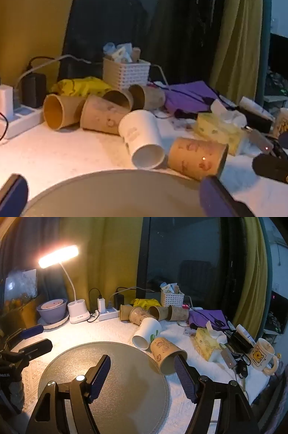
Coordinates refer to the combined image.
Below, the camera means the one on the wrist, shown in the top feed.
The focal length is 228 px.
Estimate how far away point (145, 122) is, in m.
0.370
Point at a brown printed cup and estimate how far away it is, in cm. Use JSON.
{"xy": [198, 159], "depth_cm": 31.1}
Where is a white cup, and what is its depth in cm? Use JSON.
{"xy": [143, 140], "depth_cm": 34.0}
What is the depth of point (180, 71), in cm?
119.6
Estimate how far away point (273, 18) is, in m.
1.530
